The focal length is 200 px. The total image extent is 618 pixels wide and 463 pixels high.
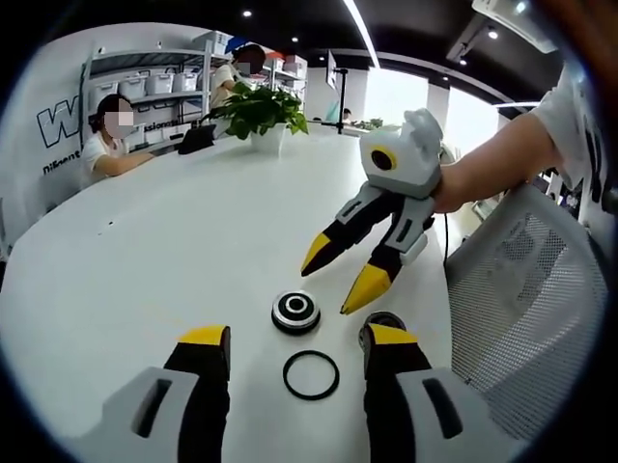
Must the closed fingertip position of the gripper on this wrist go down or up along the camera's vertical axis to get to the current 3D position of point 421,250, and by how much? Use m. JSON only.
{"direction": "up", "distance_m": 0.045}

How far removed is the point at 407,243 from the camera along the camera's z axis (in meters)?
0.155

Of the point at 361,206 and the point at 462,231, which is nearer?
the point at 361,206

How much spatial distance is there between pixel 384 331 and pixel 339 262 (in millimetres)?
164

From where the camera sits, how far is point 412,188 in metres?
0.170

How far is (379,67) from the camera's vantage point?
357.8cm

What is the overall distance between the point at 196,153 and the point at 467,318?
1.054 m

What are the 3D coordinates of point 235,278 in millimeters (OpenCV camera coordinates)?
(-80, 49, 219)

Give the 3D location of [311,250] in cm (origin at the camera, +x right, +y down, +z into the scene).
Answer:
(0.6, 1.6, 21.3)

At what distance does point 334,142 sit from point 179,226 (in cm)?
109.7

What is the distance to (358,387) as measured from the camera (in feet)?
0.416

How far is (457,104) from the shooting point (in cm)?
322.1

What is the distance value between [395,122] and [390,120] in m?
0.131

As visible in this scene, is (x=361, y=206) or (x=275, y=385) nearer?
(x=275, y=385)

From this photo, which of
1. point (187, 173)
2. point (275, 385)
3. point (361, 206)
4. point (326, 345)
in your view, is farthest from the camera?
point (187, 173)

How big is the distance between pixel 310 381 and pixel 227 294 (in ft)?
0.397

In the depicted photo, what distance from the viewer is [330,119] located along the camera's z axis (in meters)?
1.831

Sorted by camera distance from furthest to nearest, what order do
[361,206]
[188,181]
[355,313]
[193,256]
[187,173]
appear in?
[187,173], [188,181], [193,256], [361,206], [355,313]

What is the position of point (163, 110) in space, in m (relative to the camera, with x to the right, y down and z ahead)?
(-1.860, -1.638, 1.818)

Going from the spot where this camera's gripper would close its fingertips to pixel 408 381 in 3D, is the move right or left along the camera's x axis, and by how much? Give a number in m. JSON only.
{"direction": "right", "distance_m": 0.032}

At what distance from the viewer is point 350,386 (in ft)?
0.419

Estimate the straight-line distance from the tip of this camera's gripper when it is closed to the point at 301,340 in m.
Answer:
0.059

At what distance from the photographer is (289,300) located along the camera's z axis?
177 mm

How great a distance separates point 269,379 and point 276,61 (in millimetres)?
4054

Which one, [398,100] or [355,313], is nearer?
[355,313]

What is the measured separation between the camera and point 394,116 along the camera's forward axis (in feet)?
13.478

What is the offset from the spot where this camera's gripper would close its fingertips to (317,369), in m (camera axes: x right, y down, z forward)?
(0.006, 0.051, 0.025)
